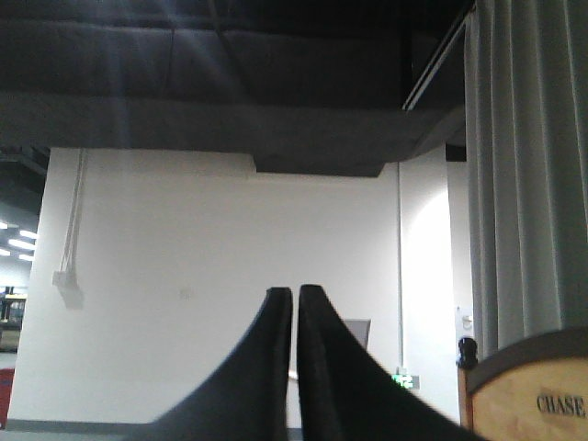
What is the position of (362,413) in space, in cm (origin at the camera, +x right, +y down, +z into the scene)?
(1.0, 2.9, 6.4)

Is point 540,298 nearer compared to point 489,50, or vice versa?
point 540,298

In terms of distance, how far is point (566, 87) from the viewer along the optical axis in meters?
1.221

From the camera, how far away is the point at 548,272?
1280mm

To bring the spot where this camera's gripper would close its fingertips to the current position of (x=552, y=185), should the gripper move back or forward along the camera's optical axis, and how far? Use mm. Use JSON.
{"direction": "forward", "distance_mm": 1094}

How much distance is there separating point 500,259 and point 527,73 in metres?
0.628

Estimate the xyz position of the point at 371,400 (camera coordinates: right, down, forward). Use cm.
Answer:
(1.2, 2.9, 6.8)

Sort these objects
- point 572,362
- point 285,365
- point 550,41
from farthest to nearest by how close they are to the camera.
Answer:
point 550,41, point 572,362, point 285,365

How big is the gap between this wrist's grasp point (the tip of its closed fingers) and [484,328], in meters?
1.790

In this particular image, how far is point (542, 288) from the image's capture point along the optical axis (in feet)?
4.283

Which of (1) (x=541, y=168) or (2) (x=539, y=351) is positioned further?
(1) (x=541, y=168)

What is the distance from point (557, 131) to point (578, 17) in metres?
0.288

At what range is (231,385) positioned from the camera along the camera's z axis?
0.072m

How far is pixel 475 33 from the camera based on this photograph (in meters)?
1.771

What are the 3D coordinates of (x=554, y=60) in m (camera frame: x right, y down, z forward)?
(0.717, -0.405, 1.266)

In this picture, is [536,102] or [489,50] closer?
[536,102]

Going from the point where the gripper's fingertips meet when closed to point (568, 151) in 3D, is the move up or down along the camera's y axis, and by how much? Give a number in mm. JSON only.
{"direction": "up", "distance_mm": 175}

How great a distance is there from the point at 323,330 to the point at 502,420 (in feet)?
4.588

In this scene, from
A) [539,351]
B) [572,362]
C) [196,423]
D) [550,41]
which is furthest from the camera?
[550,41]

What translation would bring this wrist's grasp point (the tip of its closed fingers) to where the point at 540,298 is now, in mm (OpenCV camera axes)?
(703, 231, 1191)

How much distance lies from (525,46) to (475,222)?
718 mm

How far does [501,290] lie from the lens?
5.254 ft

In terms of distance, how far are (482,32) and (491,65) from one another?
0.200 metres

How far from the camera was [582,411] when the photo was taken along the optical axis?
927mm

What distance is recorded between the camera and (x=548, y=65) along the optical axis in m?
1.273

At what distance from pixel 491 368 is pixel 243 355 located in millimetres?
1429

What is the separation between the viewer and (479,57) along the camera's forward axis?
170.2 cm
